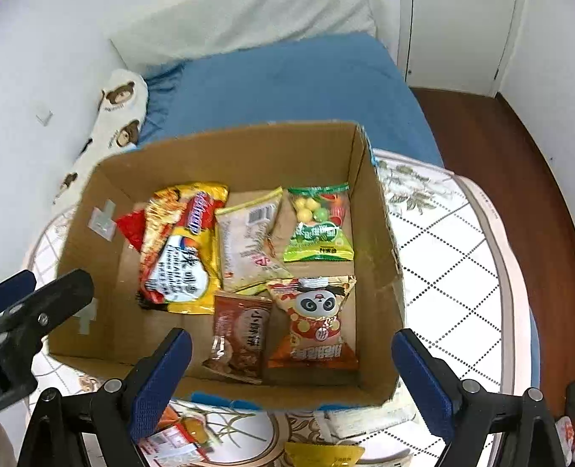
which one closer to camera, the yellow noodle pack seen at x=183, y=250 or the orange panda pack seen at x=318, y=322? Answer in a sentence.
From the camera's viewpoint, the closer of the yellow noodle pack seen at x=183, y=250 and the orange panda pack seen at x=318, y=322 is the orange panda pack.
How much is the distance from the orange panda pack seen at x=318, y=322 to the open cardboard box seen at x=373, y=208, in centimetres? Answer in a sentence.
Going straight from the orange panda pack seen at x=318, y=322 to the open cardboard box seen at x=373, y=208 covers 10.8 centimeters.
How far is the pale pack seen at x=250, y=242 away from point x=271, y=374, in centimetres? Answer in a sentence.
The actual distance between the pale pack seen at x=250, y=242 and point x=271, y=374 is close to 13.3 centimeters.
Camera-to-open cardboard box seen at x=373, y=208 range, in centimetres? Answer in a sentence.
The picture puts the open cardboard box seen at x=373, y=208 at a depth of 21.5 centimeters.
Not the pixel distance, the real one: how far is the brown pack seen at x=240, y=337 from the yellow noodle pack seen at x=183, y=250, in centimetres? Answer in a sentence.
The distance of the brown pack seen at x=240, y=337 from the yellow noodle pack seen at x=183, y=250 is about 11.0 centimeters.
